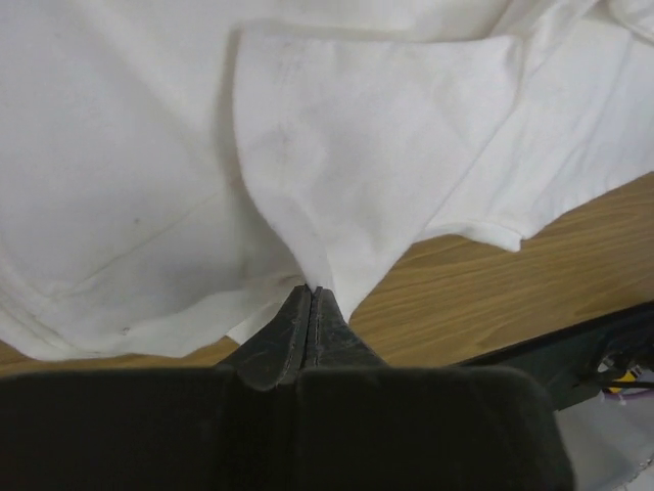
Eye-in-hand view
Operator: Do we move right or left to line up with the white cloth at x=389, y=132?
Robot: Right
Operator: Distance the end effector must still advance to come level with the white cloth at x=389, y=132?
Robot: 0.050 m
